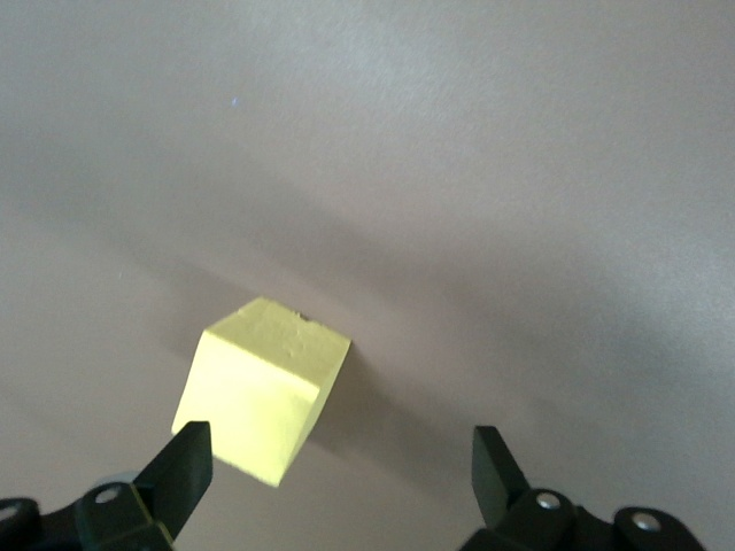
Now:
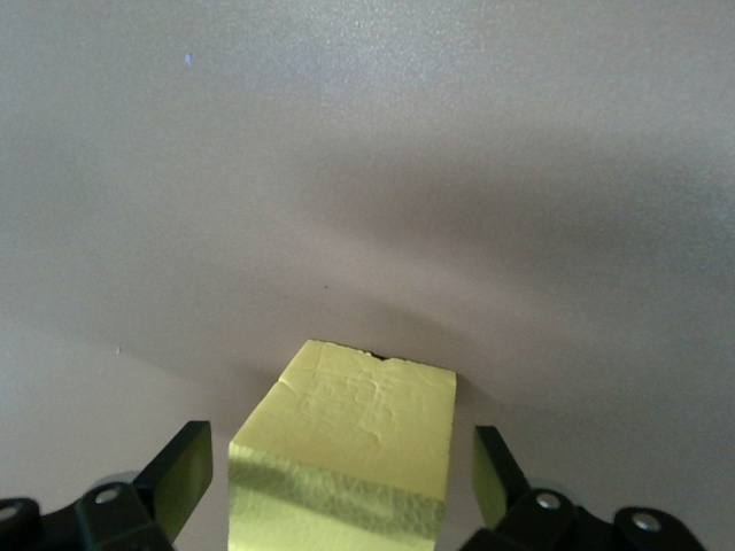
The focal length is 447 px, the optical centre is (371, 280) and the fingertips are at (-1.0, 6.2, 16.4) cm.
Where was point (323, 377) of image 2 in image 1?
[265, 318]
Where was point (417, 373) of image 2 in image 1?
[326, 333]
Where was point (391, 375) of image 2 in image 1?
[309, 329]
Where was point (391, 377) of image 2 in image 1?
[308, 330]
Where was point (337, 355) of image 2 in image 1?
[277, 310]
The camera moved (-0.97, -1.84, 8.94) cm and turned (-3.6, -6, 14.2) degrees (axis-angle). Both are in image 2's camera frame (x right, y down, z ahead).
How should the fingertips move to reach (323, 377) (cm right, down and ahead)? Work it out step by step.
Same point in image 1: (265, 318)
Lens distortion: small
Without the rotation = (265, 318) rotated by (3.6, 6, -14.2) degrees = (322, 308)
Disparity in y = 308 - 377 = -69 px
Pixels from centre = 308 - 280 = 28 px
Depth = (focal length * move down - pixels from centre * move ahead) / disparity = (447 * (-1.84) - 28 * 8.94) / (-69) = (-822.48 - 250.32) / (-69) = -1072.8 / (-69) = 15.5 cm
Right of the camera = (x - centre x) * depth / focal length = (323 - 371) * 15.5 / 447 = -1.7 cm
Down from the camera = (y - centre y) * depth / focal length = (377 - 280) * 15.5 / 447 = 3.4 cm
Offset = (right, down, depth) - fingertips = (-1.7, 3.4, 15.5) - (-1.0, 6.2, 16.4) = (-0.7, -2.8, -0.9) cm
Between the fingers? no
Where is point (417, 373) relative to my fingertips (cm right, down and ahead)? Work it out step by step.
Same point in image 1: (326, 333)
Lens distortion: small
Without the rotation = (326, 333) rotated by (3.6, 6, -14.2) degrees = (383, 308)
Disparity in y = 308 - 373 = -65 px
Pixels from centre = 308 - 280 = 28 px
Depth = (focal length * move down - pixels from centre * move ahead) / disparity = (447 * (-1.84) - 28 * 8.94) / (-65) = (-822.48 - 250.32) / (-65) = -1072.8 / (-65) = 16.5 cm
Right of the camera = (x - centre x) * depth / focal length = (417 - 371) * 16.5 / 447 = 1.7 cm
Down from the camera = (y - centre y) * depth / focal length = (373 - 280) * 16.5 / 447 = 3.4 cm
Offset = (right, down, depth) - fingertips = (1.7, 3.4, 16.5) - (-1.0, 6.2, 16.4) = (2.7, -2.8, 0.1) cm
Between the fingers? no
